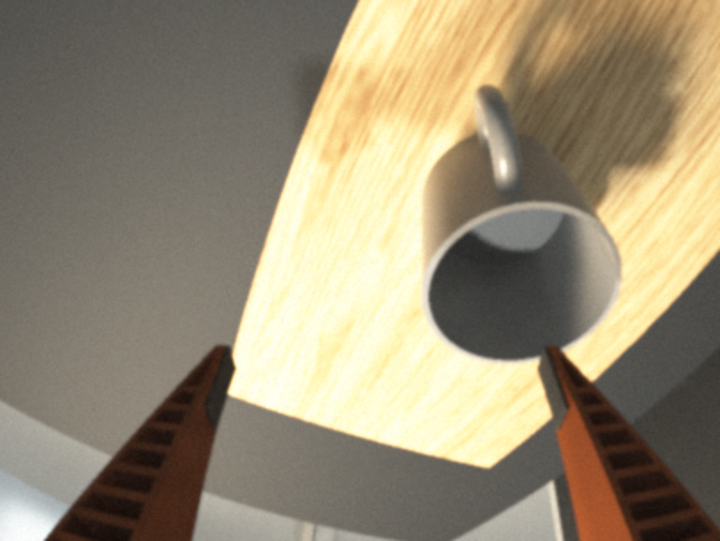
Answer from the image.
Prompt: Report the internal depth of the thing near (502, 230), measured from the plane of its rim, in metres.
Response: 0.07 meters.

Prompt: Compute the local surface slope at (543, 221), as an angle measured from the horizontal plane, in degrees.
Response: 0°.

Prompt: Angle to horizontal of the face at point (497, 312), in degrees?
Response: 90°.

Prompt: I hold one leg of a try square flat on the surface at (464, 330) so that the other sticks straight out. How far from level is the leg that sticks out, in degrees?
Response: 0°.

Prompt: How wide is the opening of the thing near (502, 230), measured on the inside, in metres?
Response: 0.08 meters.

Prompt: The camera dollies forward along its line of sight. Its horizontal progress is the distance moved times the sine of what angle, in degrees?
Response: 37°.

